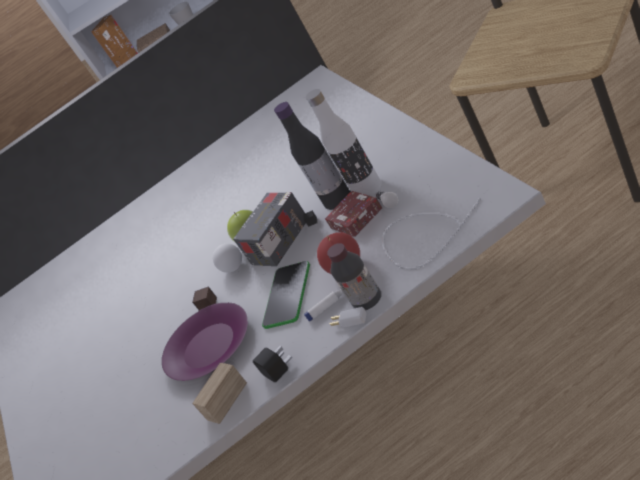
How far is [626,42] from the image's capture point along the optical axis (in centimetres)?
300.8

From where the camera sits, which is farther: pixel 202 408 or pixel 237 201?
pixel 237 201

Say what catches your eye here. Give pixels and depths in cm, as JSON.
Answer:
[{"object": "box", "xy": [353, 213], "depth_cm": 161.1}, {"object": "marker", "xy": [323, 305], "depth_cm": 148.4}]

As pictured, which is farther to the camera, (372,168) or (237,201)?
(237,201)

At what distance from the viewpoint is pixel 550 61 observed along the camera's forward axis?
7.491ft

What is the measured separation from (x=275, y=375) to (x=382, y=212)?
0.39 meters

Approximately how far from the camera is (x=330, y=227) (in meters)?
1.66

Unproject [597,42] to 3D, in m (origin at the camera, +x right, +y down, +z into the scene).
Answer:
(0.708, -0.504, 2.245)

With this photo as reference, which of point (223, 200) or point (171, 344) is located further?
point (223, 200)

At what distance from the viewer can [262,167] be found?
76.89 inches

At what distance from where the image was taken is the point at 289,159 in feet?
6.31

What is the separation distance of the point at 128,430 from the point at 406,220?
1.986 feet

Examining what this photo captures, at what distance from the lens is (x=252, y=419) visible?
140.0 cm

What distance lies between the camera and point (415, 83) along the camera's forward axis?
11.410 feet

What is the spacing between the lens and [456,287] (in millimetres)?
2527

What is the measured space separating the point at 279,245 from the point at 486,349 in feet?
2.86

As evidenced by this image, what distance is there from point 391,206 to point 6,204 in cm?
93.8

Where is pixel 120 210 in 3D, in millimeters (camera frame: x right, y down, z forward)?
(-482, -71, 2128)
